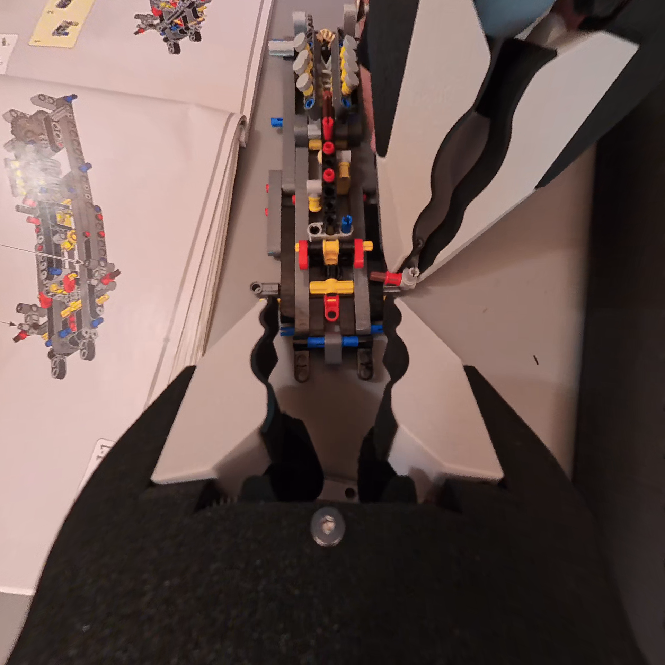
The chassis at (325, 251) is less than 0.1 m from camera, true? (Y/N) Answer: N
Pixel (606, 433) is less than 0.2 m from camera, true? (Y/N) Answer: Y
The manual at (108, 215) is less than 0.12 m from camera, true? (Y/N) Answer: N
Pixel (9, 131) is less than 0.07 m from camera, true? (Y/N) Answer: N
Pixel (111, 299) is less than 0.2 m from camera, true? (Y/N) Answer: Y
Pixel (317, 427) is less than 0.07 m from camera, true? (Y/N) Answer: N
